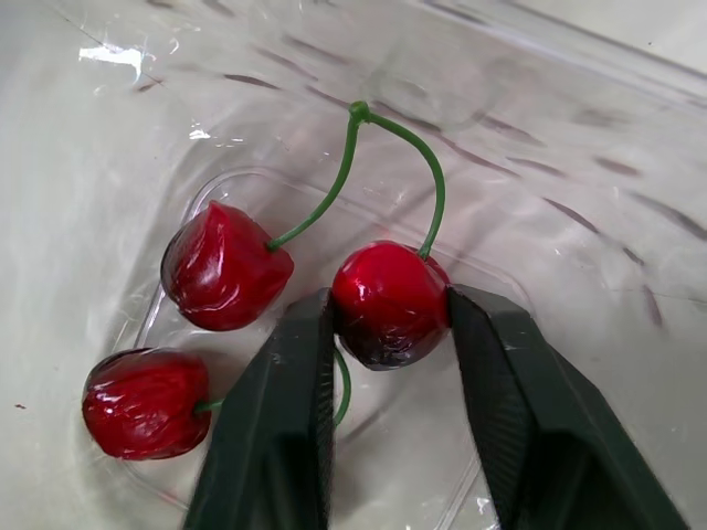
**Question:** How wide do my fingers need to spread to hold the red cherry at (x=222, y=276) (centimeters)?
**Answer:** Roughly 2.8 centimeters.

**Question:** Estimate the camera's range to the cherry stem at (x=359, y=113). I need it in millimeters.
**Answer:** Somewhere near 110 millimeters.

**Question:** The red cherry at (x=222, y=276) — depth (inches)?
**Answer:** It's about 4.0 inches away.

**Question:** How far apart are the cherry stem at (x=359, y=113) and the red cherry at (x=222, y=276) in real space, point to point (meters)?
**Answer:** About 0.053 meters.

